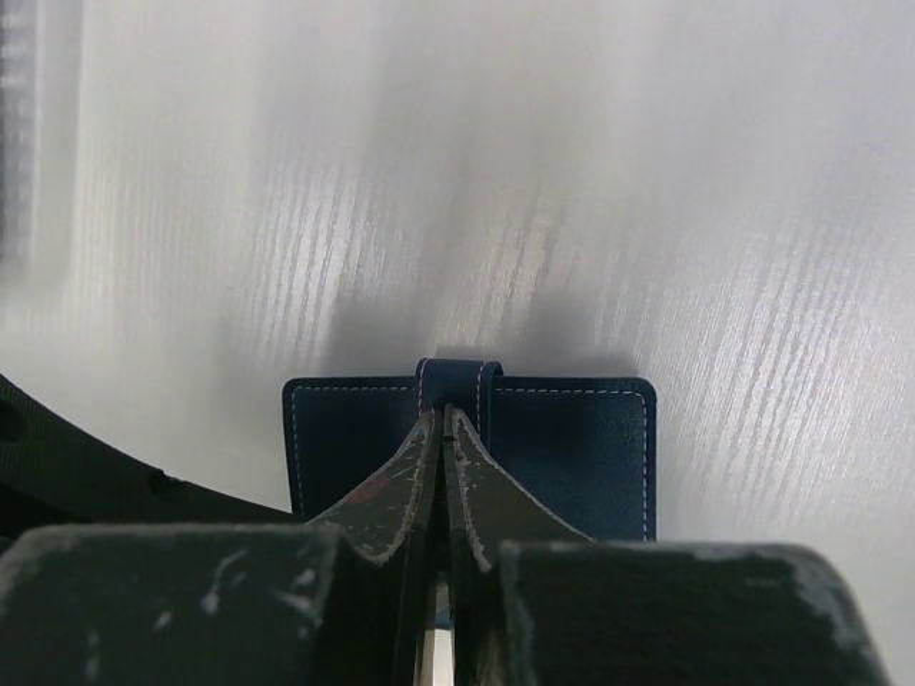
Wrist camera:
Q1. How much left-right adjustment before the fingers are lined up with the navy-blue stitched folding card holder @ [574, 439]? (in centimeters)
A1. 3.3cm right

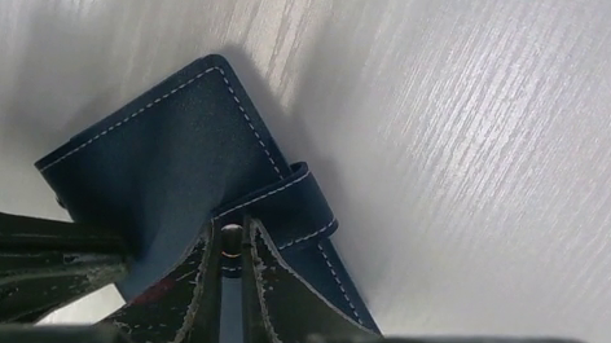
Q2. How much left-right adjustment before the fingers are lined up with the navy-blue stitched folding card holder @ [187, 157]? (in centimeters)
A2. 1.4cm left

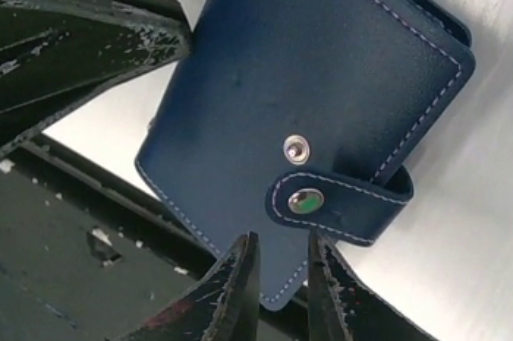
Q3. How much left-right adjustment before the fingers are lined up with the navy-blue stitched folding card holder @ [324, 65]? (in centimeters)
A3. 1.1cm right

